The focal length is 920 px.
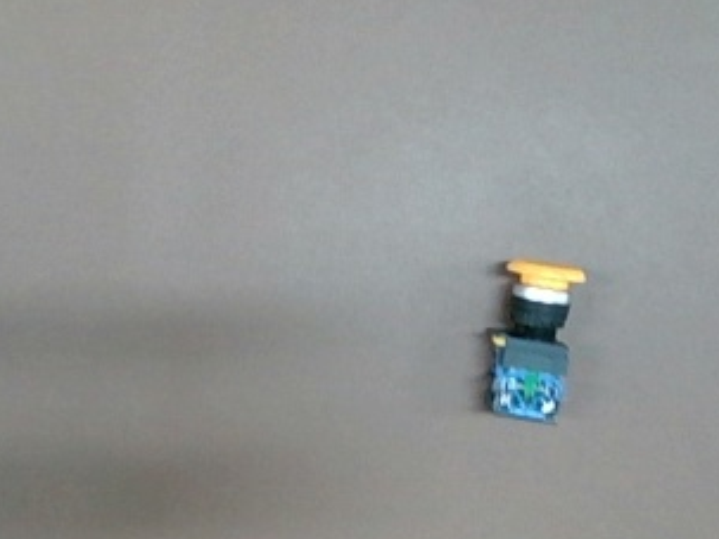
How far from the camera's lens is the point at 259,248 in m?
0.477

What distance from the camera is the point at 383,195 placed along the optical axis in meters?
0.478

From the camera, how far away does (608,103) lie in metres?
0.481

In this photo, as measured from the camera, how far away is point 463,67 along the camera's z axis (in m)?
0.477

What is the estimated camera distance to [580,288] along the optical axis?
1.586 ft

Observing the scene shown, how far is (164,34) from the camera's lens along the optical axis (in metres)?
0.472

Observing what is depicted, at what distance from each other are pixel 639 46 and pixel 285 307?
0.223 metres

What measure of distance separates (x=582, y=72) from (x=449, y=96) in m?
0.068

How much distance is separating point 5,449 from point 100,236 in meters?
0.125

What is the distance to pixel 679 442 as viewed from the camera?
487 millimetres

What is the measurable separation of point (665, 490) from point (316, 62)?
0.289 metres

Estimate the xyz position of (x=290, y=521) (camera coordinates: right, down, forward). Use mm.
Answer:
(-37, 134, 481)

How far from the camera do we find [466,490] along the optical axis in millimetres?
484

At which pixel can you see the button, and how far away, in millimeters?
(530, 343), 457 millimeters

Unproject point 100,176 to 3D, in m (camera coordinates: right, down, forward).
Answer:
(-0.133, -0.047, 0.473)
